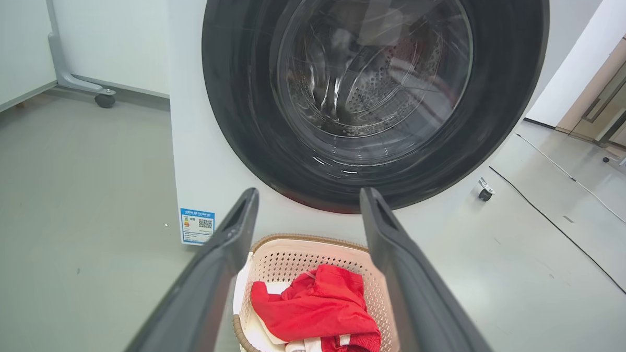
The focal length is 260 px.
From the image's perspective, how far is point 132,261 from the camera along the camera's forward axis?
54.8 cm

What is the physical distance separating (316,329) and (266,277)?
0.159m

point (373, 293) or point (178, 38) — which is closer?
point (178, 38)

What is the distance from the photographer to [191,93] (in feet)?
1.338

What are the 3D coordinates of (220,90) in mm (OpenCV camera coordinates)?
(-137, -127, 382)

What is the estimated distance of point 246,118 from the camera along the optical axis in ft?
1.339

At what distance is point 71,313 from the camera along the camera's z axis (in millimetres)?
431

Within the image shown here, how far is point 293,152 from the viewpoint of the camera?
450 mm

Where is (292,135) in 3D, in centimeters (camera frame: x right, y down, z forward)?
(-3.4, -6.8, 44.5)

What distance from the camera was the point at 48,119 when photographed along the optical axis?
0.859 m

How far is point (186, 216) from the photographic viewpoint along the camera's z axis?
0.545m

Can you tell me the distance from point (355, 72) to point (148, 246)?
0.594 meters

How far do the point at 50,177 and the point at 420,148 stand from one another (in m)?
0.939

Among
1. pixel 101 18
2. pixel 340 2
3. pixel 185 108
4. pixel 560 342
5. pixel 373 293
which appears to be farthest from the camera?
pixel 101 18

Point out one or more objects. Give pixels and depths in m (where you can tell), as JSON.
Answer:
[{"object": "basket", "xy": [293, 254], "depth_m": 0.537}, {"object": "cable", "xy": [558, 228]}]

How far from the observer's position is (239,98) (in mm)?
391

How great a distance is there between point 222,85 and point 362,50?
22.4cm

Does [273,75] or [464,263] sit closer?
[273,75]
